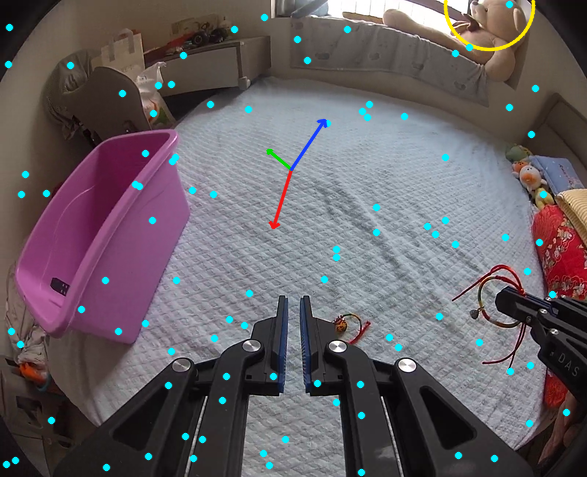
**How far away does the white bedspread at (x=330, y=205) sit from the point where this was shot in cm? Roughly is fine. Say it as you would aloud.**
Forty-six centimetres

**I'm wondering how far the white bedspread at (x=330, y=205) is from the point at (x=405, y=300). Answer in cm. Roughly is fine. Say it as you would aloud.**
Twenty-four centimetres

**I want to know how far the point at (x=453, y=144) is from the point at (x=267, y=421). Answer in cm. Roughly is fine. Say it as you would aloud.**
One hundred five centimetres

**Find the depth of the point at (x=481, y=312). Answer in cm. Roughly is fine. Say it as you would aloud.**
Thirty-three centimetres

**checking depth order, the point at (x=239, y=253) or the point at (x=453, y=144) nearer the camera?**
The point at (x=239, y=253)

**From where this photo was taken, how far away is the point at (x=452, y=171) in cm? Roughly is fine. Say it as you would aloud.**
Fifty-seven centimetres

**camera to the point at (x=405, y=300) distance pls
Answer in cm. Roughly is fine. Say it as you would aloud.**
Thirty-five centimetres

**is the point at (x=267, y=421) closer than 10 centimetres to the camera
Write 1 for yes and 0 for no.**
0

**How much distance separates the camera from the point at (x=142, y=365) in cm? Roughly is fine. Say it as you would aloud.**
Twenty-seven centimetres

